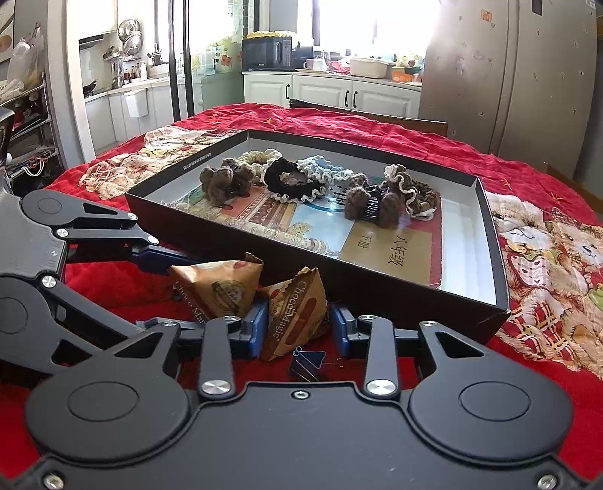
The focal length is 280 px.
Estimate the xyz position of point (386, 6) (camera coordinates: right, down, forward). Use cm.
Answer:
(65.3, -172.9, 150.1)

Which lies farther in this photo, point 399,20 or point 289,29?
point 289,29

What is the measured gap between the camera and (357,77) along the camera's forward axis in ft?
5.120

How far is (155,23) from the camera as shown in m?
2.470

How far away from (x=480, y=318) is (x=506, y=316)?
0.017 meters

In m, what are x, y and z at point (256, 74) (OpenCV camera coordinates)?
(-0.323, -1.232, 1.858)

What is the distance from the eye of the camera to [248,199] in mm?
284

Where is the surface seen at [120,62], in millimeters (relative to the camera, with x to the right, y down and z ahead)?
(-2379, -2324, 2606)

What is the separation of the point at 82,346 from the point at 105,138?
386.9 centimetres

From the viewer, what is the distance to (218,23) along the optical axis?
1.657 metres

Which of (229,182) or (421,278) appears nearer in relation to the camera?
(421,278)

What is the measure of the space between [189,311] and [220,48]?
2292mm

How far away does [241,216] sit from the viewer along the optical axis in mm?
257

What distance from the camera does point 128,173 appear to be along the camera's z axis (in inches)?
14.31

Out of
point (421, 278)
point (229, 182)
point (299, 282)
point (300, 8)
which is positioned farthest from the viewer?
point (300, 8)

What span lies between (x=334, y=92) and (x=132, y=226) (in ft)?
5.937

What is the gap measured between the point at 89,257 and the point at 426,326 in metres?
0.178

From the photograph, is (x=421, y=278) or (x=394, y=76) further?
(x=394, y=76)

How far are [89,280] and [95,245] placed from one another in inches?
3.26

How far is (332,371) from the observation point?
141 millimetres

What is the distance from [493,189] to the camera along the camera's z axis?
33.7cm

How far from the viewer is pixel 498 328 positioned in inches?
5.11

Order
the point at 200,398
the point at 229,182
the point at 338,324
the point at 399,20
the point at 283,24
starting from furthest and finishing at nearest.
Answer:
1. the point at 283,24
2. the point at 399,20
3. the point at 229,182
4. the point at 338,324
5. the point at 200,398
